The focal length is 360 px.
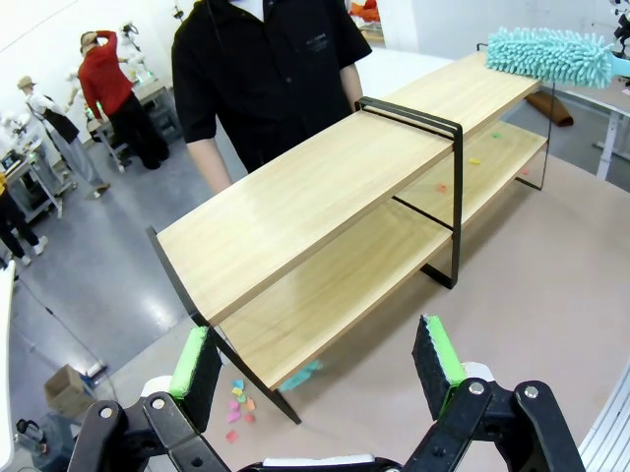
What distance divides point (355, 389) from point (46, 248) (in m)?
3.726

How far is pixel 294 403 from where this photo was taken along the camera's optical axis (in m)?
0.602

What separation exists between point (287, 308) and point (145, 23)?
203.85 inches

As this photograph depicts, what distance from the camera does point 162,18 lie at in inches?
159.37

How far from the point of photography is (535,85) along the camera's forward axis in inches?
22.05

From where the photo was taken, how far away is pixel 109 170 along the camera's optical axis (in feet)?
12.552

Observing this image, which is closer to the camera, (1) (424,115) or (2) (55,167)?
(1) (424,115)

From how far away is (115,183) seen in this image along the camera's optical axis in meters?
3.476

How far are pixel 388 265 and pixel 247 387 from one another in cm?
35.6

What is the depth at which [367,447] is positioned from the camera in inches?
20.23

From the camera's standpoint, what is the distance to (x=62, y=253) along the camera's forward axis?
280.3 cm

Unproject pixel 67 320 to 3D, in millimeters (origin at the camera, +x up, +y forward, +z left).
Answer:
(-582, 2150, 1822)

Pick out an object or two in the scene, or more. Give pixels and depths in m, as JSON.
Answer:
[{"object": "shelves", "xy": [315, 188], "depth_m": 0.453}]

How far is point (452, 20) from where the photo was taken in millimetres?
1878

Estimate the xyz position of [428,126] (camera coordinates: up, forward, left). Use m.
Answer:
(0.164, 0.473, -0.162)

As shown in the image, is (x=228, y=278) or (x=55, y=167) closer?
(x=228, y=278)

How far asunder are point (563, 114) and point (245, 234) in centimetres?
292.3

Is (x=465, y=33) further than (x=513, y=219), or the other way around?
(x=465, y=33)
